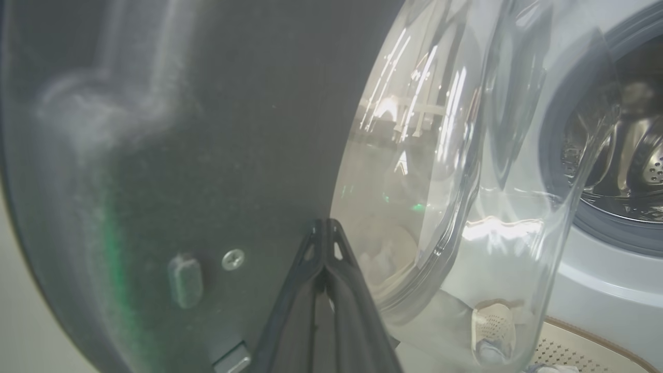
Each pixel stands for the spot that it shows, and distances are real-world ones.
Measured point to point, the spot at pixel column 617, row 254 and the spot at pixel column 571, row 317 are 14.2 centimeters apart.
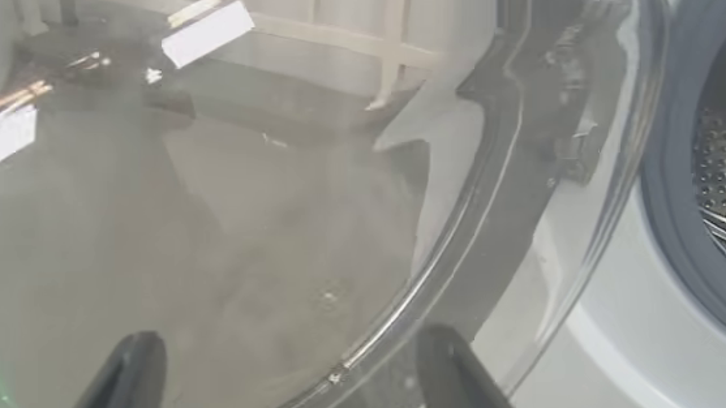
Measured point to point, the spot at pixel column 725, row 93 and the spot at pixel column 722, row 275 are 11.4 centimeters apart.
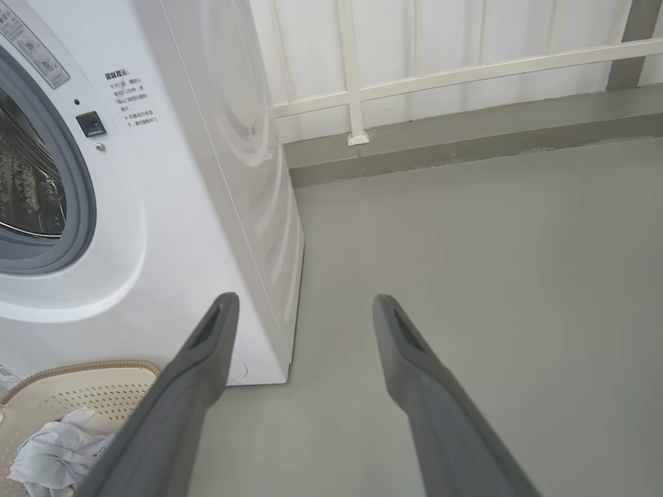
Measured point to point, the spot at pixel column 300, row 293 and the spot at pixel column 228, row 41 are 47.0 centimeters apart.
